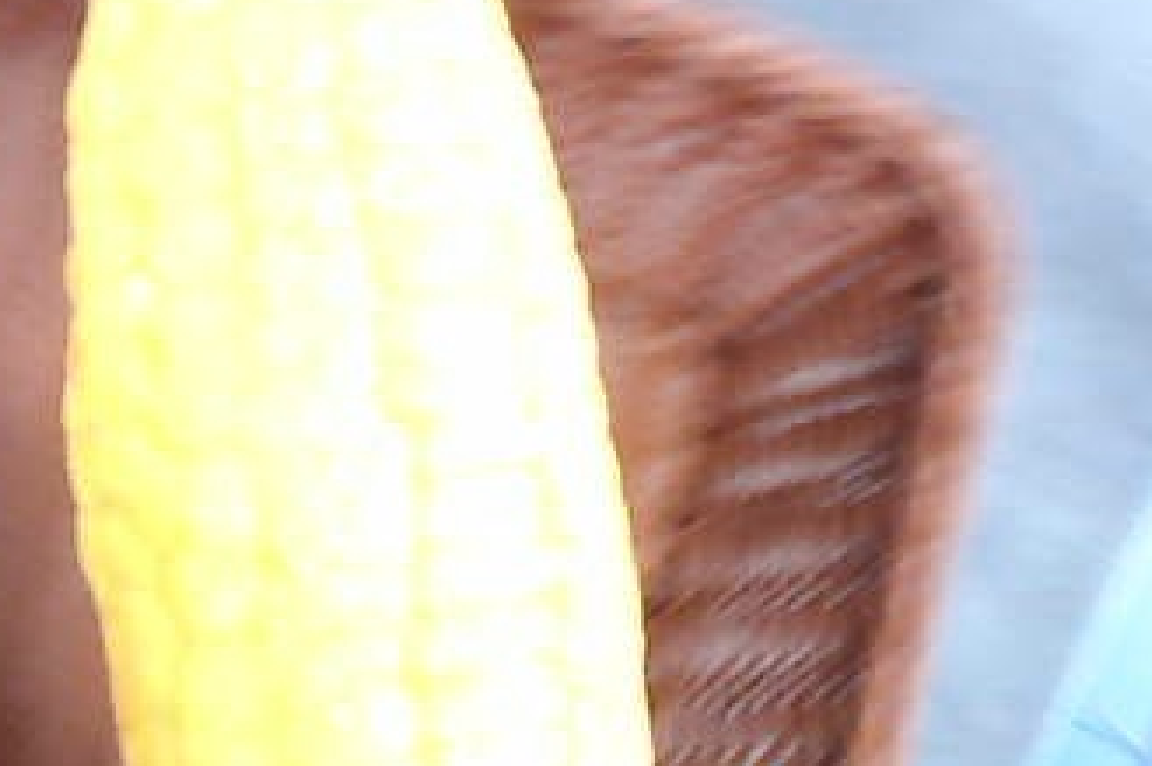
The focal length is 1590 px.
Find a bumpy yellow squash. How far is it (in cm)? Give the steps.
Location: (369, 659)
Opposite edges: (110, 676), (640, 599)
Size in pixels = √((640 - 110)² + (676 - 599)²) = 536 px
Physical size ≈ 3.6 cm
Distance = focal length × physical size / size in pixels = 1590 × 3.6 / 536 = 10.7 cm
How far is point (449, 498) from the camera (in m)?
0.098
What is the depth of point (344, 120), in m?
0.098
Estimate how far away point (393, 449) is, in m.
0.097
